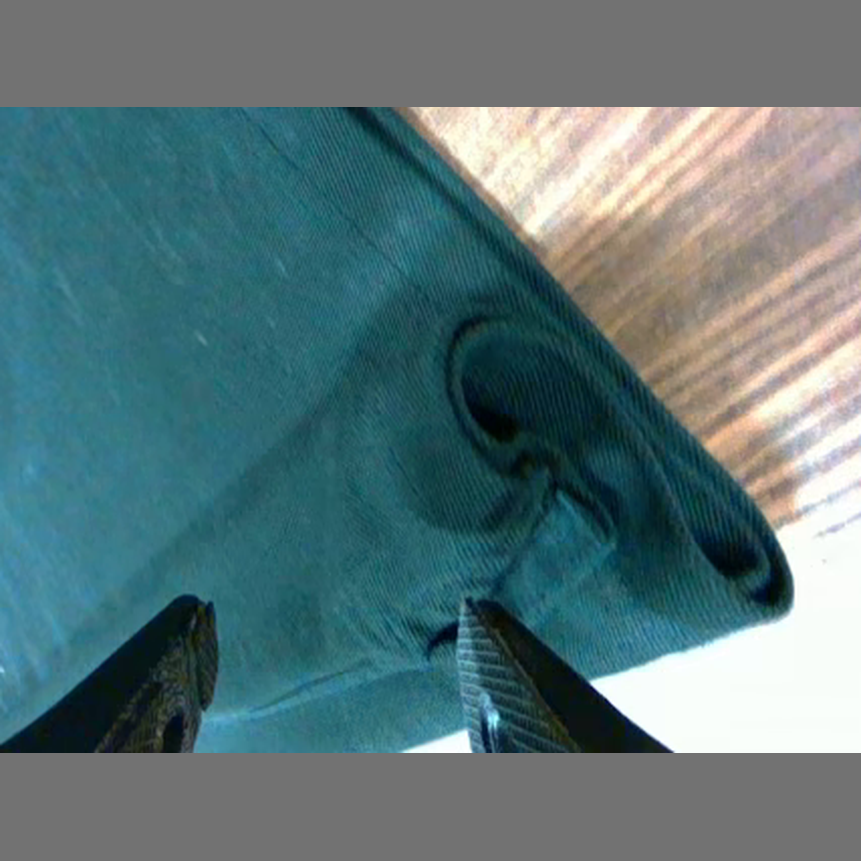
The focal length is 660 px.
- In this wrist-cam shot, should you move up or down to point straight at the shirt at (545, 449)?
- Aiming the end effector at the shirt at (545, 449) requires, in the camera image, a move up.
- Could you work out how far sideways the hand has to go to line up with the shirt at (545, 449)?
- To line the gripper up with the shirt at (545, 449), it needs to move 3.7 centimetres to the right.
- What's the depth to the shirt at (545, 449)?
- The z-distance from the camera to the shirt at (545, 449) is 11.5 centimetres.
